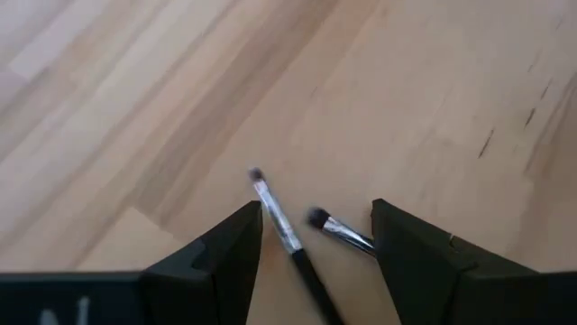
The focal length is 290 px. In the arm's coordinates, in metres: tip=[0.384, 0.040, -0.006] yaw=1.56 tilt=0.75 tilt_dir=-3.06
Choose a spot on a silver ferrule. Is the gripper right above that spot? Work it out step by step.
Silver ferrule: at (275, 221)
Where the gripper would land: (317, 216)
Gap right in the image: about -0.017 m
Gap up in the image: about -0.001 m
Image right, in the arm's axes = (cos(yaw), sin(yaw)) = (cos(1.56), sin(1.56)) = (0.011, 1.000)
Image up, in the arm's axes = (-sin(yaw), cos(yaw)) = (-1.000, 0.011)
Move = gap right * image right + gap up * image up = -0.017 * (0.011, 1.000) + (-0.001) * (-1.000, 0.011) = (0.001, -0.017) m
Goal = tip + move = (0.384, 0.040) + (0.001, -0.017) = (0.385, 0.023) m
Length of the move = sqrt(0.001^2 + (-0.017)^2) = 0.017 m
Lined up (within 0.02 m)? 0.017 < 0.02, so yes
